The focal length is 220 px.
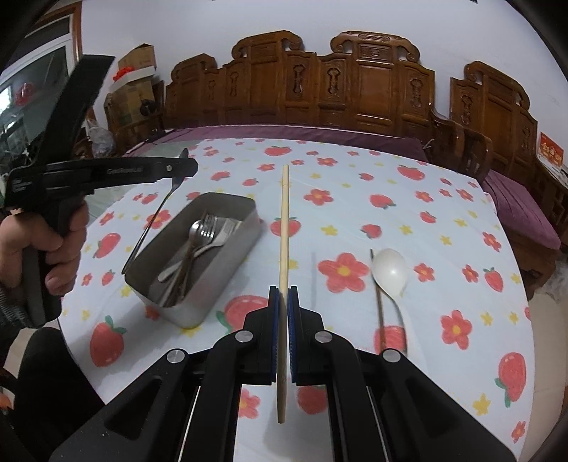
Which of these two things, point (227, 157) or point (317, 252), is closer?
point (317, 252)

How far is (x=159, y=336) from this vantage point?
0.752 ft

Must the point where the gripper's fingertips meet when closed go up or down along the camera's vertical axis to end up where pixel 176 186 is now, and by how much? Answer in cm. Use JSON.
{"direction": "up", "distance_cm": 9.0}

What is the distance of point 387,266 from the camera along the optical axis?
260mm

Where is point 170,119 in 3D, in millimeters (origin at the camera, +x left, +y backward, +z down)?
(1028, -1598, -1106)

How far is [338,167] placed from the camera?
1.665 feet

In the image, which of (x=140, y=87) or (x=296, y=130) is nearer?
(x=296, y=130)

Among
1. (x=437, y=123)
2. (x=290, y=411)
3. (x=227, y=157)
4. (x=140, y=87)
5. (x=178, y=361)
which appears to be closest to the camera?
(x=178, y=361)

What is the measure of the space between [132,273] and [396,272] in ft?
1.174

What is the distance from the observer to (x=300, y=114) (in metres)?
1.184

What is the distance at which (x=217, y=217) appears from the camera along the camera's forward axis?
0.379 m

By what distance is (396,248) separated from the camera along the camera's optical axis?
30.6 centimetres

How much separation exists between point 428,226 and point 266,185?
34.0 cm

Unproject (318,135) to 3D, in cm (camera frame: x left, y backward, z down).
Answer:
(-18.1, -101.5, -52.7)

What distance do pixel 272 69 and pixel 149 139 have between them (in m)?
1.123

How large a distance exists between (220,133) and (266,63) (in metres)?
0.578

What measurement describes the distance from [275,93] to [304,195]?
3.736ft

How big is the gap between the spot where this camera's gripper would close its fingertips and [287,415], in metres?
0.139

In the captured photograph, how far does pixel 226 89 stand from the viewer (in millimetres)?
1285

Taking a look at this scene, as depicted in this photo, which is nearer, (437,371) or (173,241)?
(437,371)

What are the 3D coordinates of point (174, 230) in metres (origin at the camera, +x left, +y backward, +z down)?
(0.174, -0.323, -0.015)

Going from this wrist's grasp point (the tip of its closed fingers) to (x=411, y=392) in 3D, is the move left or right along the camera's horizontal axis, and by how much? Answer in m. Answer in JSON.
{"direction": "right", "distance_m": 0.040}

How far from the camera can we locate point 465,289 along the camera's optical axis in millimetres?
233

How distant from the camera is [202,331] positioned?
0.236 meters

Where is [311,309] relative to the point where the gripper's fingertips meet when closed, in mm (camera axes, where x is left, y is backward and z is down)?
(-33, -122, 46)

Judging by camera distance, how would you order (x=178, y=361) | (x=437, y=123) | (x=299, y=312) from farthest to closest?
1. (x=437, y=123)
2. (x=299, y=312)
3. (x=178, y=361)

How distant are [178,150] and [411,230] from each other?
2.757 feet
